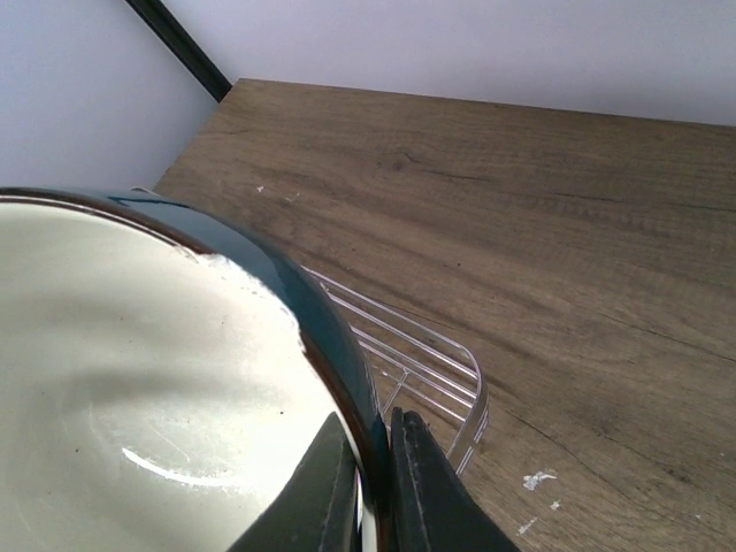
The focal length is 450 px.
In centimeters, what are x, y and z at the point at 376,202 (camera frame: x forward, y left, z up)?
(44.0, -1.1, 7.1)

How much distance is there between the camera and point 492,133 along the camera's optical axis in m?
0.416

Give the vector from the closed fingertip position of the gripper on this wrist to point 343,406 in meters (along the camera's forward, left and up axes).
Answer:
(-0.021, 0.005, 0.013)

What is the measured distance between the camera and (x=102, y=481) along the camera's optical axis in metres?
0.122

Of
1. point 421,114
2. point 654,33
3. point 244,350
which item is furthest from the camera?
point 421,114

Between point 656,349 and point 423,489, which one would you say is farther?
point 656,349

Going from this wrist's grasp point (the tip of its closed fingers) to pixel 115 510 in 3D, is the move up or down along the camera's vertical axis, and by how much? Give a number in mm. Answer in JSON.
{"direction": "down", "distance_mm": 30}

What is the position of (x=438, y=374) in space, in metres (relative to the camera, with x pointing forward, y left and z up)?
(0.331, -0.054, -0.073)

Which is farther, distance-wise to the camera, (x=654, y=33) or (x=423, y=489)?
(x=654, y=33)

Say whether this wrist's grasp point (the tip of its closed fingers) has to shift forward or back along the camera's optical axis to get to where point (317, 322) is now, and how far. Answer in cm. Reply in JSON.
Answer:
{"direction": "back", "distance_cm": 1.8}

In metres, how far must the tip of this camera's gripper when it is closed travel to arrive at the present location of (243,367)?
0.037

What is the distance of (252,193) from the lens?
1.762ft

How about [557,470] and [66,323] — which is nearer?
[66,323]

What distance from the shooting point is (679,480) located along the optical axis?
0.242 metres

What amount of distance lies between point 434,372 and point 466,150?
0.213 meters

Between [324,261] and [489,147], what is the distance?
0.186 metres

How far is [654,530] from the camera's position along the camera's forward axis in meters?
0.237

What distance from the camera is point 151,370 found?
0.119 metres

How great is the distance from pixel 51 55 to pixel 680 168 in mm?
709

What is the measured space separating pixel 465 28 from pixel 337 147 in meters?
0.186

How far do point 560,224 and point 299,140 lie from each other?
331 mm

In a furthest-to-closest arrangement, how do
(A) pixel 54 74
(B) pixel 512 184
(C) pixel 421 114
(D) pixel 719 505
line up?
(A) pixel 54 74
(C) pixel 421 114
(B) pixel 512 184
(D) pixel 719 505

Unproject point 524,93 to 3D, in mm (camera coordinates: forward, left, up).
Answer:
(405, -144, 165)

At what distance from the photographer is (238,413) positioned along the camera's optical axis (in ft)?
0.379

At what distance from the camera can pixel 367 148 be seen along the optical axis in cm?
48.4

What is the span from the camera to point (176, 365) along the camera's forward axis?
0.116 m

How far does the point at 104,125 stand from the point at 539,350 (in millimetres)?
653
